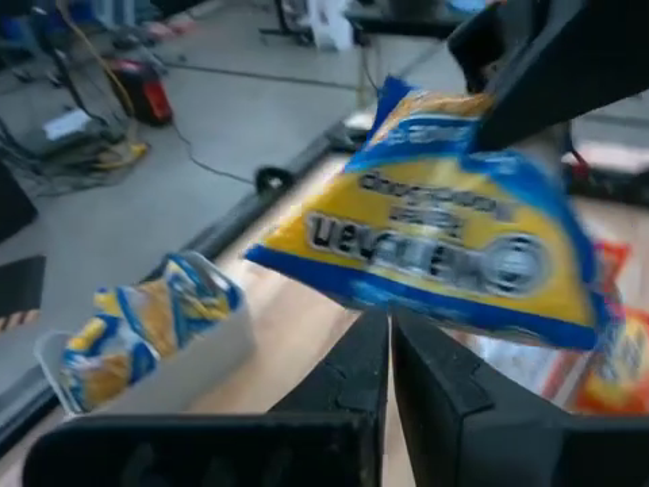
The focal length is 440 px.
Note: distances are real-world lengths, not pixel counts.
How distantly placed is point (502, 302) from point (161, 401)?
1.292 feet

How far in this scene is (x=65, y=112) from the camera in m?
3.500

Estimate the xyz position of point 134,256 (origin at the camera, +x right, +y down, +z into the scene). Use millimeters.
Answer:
(-924, 63, 2183)

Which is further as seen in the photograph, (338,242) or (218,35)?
(218,35)

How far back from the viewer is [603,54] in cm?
16.0

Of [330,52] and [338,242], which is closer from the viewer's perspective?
[338,242]

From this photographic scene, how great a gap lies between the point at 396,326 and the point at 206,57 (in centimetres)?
511.3

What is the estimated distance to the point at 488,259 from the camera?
0.509ft

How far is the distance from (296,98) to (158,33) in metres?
2.594

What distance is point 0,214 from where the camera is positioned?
7.934ft

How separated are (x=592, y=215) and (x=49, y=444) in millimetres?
715

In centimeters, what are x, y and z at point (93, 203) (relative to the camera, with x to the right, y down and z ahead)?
(-135.6, -23.4, 264.9)

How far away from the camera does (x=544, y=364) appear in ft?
1.297

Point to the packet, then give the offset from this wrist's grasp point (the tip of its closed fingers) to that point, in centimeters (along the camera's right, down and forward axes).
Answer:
(453, 244), offset (3.1, -2.0, 5.1)

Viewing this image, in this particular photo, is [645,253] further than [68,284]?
No

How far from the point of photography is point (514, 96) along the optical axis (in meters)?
0.161

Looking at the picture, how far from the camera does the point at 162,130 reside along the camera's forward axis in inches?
131.57

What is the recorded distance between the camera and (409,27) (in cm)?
110.7
